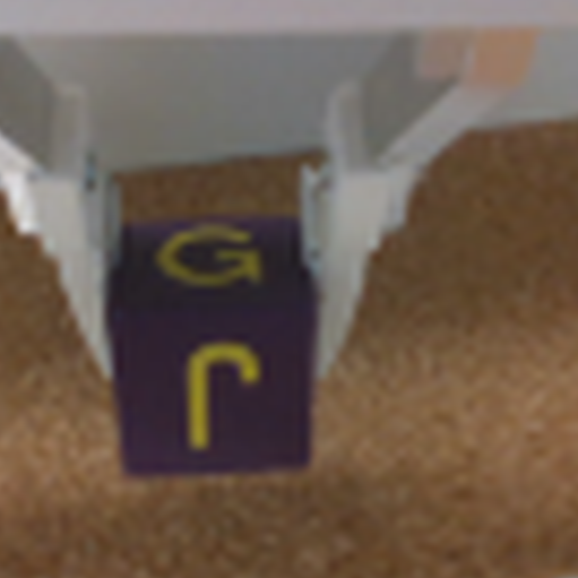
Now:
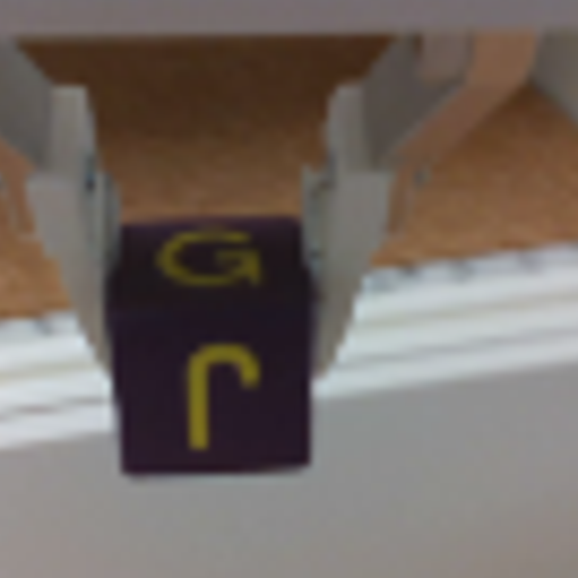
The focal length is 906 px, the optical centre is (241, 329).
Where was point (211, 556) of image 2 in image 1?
out of view
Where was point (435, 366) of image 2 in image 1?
out of view
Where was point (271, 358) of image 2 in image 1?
moved
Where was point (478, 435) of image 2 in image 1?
out of view
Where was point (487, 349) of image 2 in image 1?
out of view
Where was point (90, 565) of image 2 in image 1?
out of view
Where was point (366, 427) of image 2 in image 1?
out of view
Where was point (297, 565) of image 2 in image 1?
out of view
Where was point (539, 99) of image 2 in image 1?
out of view
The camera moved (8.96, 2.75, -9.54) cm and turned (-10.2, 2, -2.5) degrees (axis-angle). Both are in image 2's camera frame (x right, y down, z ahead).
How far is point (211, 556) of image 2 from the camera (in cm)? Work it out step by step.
Match in image 1: out of view, so can't triangulate
Depth by eye ~ 31.4 cm
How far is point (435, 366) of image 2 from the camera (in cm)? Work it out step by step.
Match in image 1: out of view, so can't triangulate
Depth by eye ~ 31.9 cm
